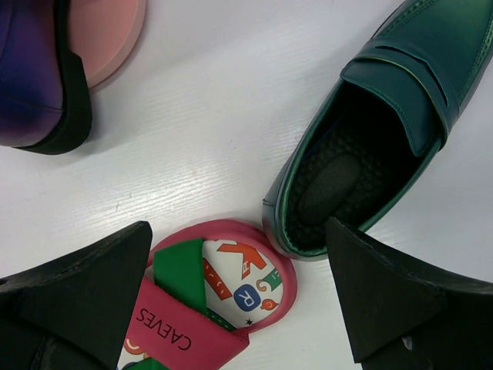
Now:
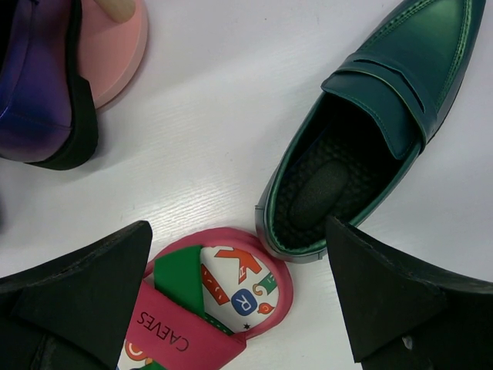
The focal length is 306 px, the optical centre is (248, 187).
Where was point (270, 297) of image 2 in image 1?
[274, 293]
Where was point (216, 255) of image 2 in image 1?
[218, 249]
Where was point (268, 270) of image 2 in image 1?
[273, 266]
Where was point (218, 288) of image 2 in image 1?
[220, 283]
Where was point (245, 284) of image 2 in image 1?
[248, 280]
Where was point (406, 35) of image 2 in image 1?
[431, 19]
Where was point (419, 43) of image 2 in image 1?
[445, 29]
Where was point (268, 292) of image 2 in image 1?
[272, 288]
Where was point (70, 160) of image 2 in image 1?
[62, 145]
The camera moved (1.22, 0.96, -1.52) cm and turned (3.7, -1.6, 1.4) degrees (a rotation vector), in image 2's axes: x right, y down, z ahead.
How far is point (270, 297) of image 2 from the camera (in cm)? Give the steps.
In image 1: (274, 293)
Lens distortion: small
Without the rotation = (274, 293) rotated by (-3.7, 1.6, -1.4) degrees = (286, 315)
Shift in y = 315 - 297 = 18 px
Pixels from centre = 315 - 187 = 128 px
Depth = (focal length * move down - pixels from centre * move ahead) / shift = (306 * 0.96 - 128 * (-1.52)) / 18 = (293.76 - (-194.56)) / 18 = 488.32 / 18 = 27.1 cm
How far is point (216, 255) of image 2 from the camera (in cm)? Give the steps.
In image 1: (218, 249)
Lens distortion: small
Without the rotation = (218, 249) rotated by (-3.7, 1.6, -1.4) degrees = (228, 270)
Shift in y = 270 - 255 = 15 px
Pixels from centre = 270 - 187 = 83 px
Depth = (focal length * move down - pixels from centre * move ahead) / shift = (306 * 0.96 - 83 * (-1.52)) / 15 = (293.76 - (-126.16)) / 15 = 419.92 / 15 = 28.0 cm
